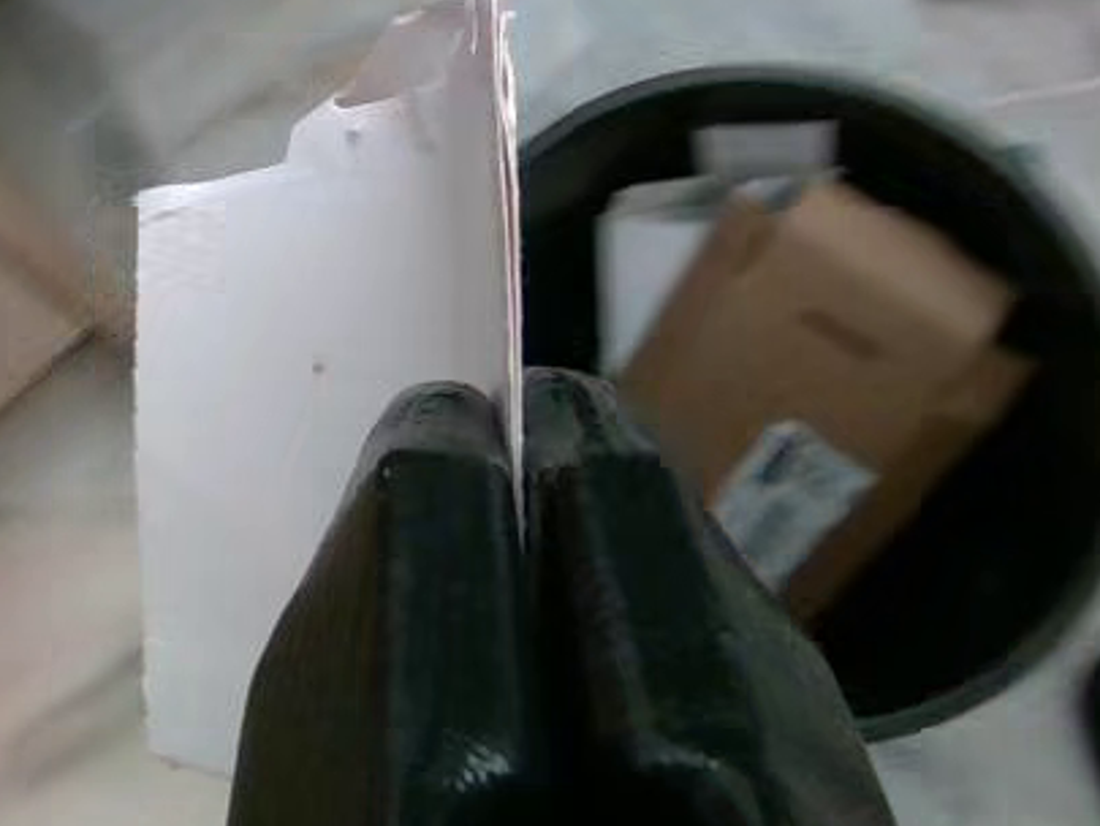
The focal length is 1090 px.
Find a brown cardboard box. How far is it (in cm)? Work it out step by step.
Position in the image: (829, 316)
Edges: (694, 265), (936, 479)
Span in pixels = sqrt((936 - 694)^2 + (479 - 265)^2) = 323 px
Real span: about 15.3 cm
Distance = focal length * real span / span in pixels = 1090 * 15.3 / 323 = 51.6 cm
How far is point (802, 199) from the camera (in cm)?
50.7
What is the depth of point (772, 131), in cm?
51.8
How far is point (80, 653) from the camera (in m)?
0.776
